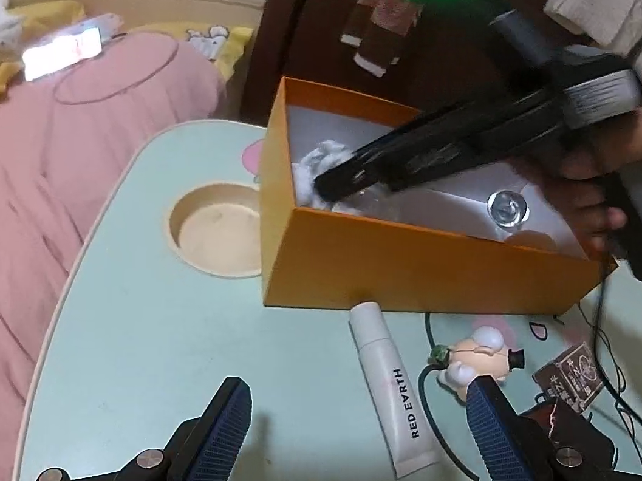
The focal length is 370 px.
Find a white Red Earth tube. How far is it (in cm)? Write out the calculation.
Location: (390, 395)
Edge pixels: (369, 394), (409, 381)
Apparent span = √((409 - 369)² + (394 - 381)²) = 42 px
True span ≈ 2.0 cm
Distance = focal length · true span / apparent span = 370 · 2.0 / 42 = 17.6 cm
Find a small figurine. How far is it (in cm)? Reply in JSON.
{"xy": [475, 358], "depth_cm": 17.4}
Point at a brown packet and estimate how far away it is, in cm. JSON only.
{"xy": [572, 373], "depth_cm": 20.2}
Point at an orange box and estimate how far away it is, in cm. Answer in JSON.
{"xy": [408, 267], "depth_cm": 17.9}
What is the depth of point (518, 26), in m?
0.103
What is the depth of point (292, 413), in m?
0.156
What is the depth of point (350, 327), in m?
0.196
